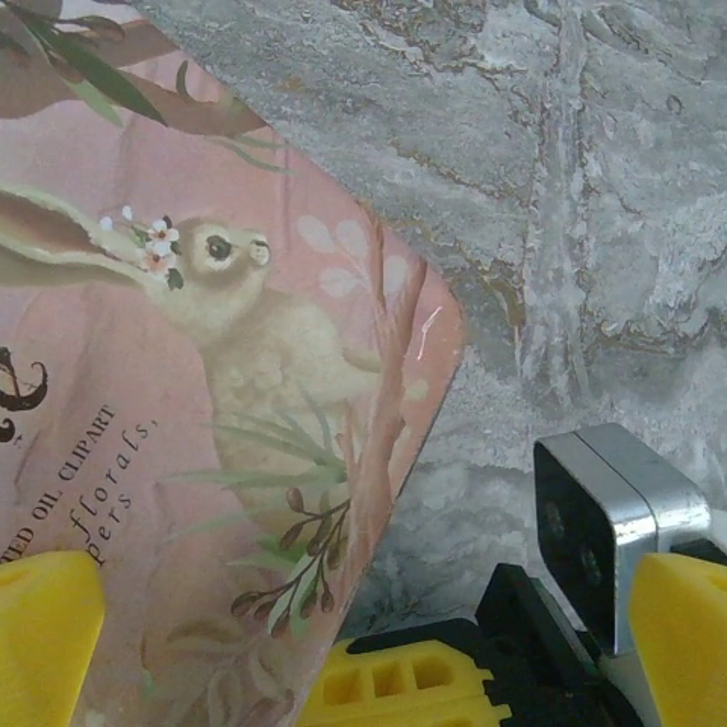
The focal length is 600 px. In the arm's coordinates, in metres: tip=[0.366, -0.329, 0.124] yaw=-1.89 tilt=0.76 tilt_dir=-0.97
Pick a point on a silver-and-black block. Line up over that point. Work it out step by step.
Silver-and-black block: pixel (605, 517)
Going straight down, the gripper lands at: (297, 561)
Error right in the image ≈ 0.061 m
Error up in the image ≈ 0.006 m
Image right, in the arm's axes = (cos(yaw), sin(yaw)) = (cos(-1.89), sin(-1.89)) = (-0.314, -0.949)
Image up, in the arm's axes = (-sin(yaw), cos(yaw)) = (0.949, -0.314)
Move = error right * image right + error up * image up = 0.061 * (-0.314, -0.949) + 0.006 * (0.949, -0.314) = (-0.013, -0.060) m
Goal = tip + move = (0.366, -0.329) + (-0.013, -0.060) = (0.353, -0.389) m
Length of the move = sqrt((-0.013)^2 + (-0.060)^2) = 0.061 m
Lined up to begin with (within 0.02 m)? 0.061 >= 0.02, so no
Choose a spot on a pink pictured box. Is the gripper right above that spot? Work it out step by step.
Pink pictured box: pixel (167, 380)
Going straight down, the gripper lands at: (297, 561)
Error right in the image ≈ -0.027 m
Error up in the image ≈ 0.033 m
Image right, in the arm's axes = (cos(yaw), sin(yaw)) = (cos(-1.89), sin(-1.89)) = (-0.314, -0.949)
Image up, in the arm's axes = (-sin(yaw), cos(yaw)) = (0.949, -0.314)
Move = error right * image right + error up * image up = -0.027 * (-0.314, -0.949) + 0.033 * (0.949, -0.314) = (0.040, 0.015) m
Goal = tip + move = (0.366, -0.329) + (0.040, 0.015) = (0.406, -0.314) m
Length of the move = sqrt(0.040^2 + 0.015^2) = 0.043 m
Lined up (within 0.02 m)? 0.043 >= 0.02, so no
